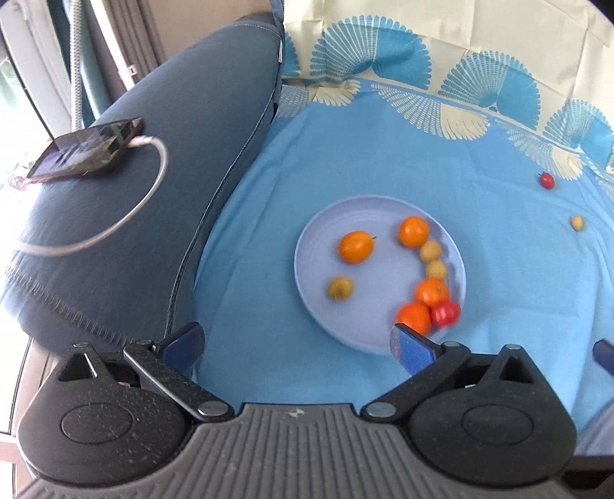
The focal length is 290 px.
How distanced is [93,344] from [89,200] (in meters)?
0.12

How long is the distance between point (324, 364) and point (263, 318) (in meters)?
0.08

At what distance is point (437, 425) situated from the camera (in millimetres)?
50

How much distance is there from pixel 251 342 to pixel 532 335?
34.4 centimetres

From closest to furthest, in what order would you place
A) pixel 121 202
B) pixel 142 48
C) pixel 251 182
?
pixel 121 202 < pixel 251 182 < pixel 142 48

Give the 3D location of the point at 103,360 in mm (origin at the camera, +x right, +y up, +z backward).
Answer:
(-66, -35, -75)

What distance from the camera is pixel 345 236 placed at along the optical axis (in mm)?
317

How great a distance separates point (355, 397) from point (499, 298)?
21.6cm

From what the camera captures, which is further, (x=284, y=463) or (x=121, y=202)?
(x=121, y=202)

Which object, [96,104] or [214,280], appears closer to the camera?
[214,280]

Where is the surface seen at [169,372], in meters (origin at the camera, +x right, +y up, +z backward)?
(-0.038, -0.034, -0.073)

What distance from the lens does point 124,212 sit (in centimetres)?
20.6

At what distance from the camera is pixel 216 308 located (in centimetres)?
30.6

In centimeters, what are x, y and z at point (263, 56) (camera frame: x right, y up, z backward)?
(-6.5, 36.7, -42.6)

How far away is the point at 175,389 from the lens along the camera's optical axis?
6.5 cm

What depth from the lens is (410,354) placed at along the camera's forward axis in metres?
0.11

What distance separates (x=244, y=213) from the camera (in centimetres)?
36.9

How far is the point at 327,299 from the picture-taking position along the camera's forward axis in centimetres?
29.6

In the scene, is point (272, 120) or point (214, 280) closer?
point (214, 280)

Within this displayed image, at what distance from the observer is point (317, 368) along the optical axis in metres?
0.27

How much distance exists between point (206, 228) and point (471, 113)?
57.4cm

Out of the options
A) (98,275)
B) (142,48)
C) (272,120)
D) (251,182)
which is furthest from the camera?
(142,48)

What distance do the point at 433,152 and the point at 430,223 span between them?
0.18 meters
